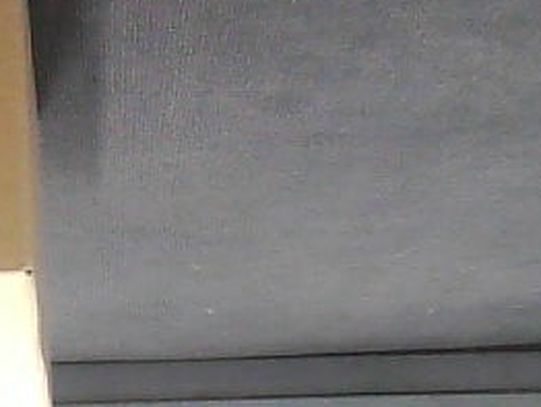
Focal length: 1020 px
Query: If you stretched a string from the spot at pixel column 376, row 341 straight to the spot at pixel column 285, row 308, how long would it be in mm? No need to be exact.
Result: 180 mm.
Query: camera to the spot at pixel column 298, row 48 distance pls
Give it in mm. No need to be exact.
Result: 443 mm.
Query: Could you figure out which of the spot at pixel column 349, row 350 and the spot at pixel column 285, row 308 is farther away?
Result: The spot at pixel column 349, row 350.
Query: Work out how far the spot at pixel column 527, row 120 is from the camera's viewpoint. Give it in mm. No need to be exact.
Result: 537 mm.
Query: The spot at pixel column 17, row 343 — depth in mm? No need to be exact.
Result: 293 mm.
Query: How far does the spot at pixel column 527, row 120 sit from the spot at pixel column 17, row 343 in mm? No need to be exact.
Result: 330 mm.
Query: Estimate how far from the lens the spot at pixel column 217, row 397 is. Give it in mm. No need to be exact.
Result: 969 mm.
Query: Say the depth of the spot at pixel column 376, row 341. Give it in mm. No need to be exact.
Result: 990 mm.
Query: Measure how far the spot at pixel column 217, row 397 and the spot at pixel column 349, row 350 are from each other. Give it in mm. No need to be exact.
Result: 140 mm.
